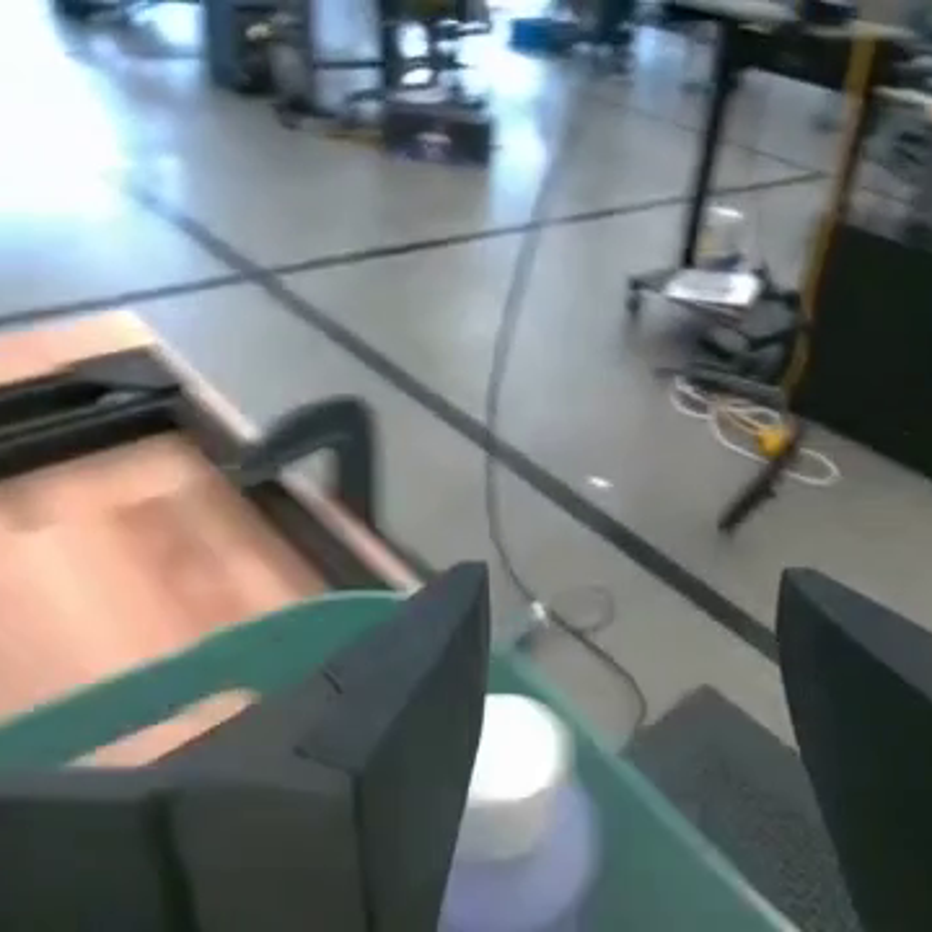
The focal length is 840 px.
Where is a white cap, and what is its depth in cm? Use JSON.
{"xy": [524, 759], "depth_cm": 17.1}
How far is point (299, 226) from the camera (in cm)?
325.1
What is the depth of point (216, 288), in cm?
271.7
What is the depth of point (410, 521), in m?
1.843
